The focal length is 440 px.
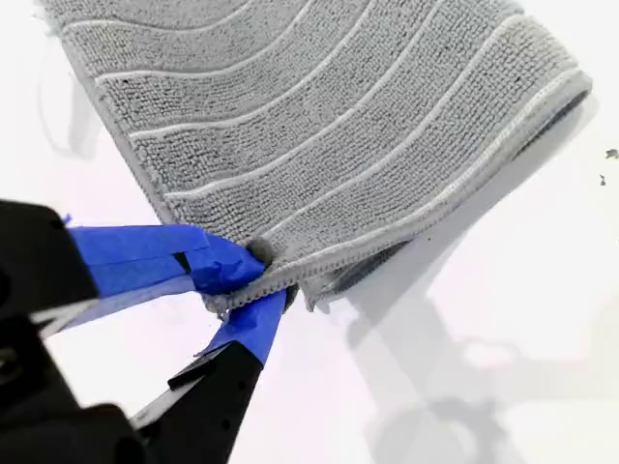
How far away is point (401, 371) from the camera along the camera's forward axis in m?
0.193

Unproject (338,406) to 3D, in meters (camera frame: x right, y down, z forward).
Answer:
(0.013, 0.084, 0.211)

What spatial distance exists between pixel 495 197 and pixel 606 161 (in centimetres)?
3.7

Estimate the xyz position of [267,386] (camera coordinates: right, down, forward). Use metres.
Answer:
(-0.024, 0.083, 0.235)

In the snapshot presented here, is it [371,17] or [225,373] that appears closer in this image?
[225,373]

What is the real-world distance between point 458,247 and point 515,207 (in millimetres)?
26

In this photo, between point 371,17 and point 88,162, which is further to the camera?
point 88,162

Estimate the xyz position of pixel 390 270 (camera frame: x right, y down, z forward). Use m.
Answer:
(0.034, 0.017, 0.192)

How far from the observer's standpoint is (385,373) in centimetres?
19.8

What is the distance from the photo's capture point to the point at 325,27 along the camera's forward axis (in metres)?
0.188

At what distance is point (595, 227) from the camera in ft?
0.495

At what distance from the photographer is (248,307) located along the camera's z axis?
5.00 inches

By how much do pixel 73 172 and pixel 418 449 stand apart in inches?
11.92

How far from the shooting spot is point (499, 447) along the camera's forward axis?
17.3 cm

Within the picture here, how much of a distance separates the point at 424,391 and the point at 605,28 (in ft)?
0.493

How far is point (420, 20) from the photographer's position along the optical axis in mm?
162

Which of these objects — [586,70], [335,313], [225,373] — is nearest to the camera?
[225,373]

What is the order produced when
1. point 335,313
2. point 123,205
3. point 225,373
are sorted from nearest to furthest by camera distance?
point 225,373, point 335,313, point 123,205

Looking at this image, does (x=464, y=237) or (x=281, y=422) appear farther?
(x=281, y=422)

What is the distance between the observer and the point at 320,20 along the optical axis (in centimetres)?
19.0

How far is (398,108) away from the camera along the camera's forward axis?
0.549 ft

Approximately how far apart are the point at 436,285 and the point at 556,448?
73 millimetres

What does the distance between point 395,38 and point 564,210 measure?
0.089 m
